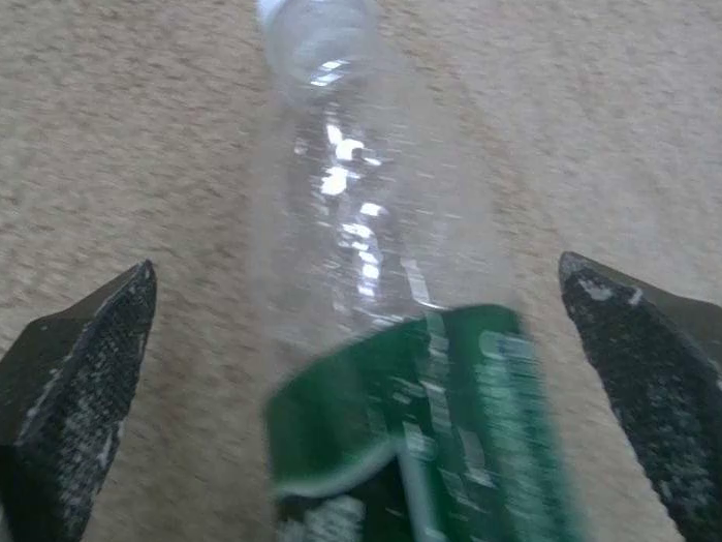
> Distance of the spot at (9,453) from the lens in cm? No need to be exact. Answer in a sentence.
Its depth is about 7cm.
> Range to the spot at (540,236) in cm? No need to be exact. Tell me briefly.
18cm from the camera.
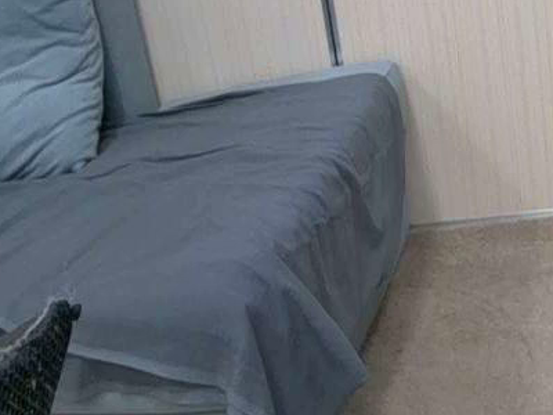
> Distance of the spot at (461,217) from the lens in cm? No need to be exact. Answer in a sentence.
Its depth is about 144cm.
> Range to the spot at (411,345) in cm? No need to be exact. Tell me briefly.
113cm from the camera.
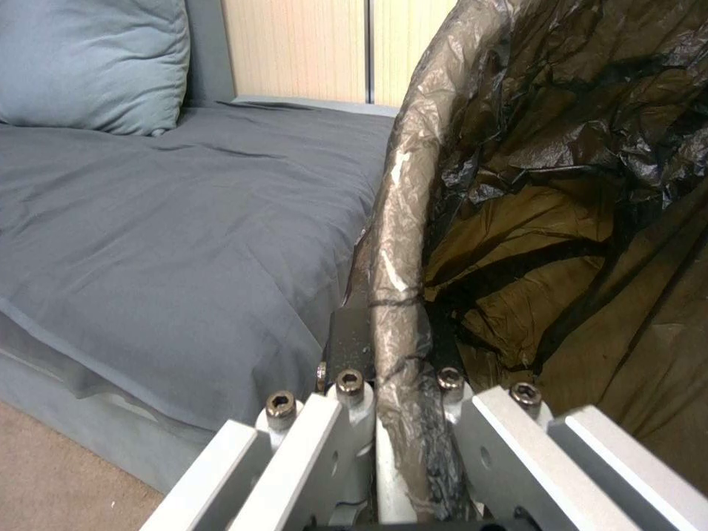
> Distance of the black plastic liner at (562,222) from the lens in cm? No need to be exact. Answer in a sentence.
Its depth is about 19cm.
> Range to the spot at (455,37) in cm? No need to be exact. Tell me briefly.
11cm from the camera.
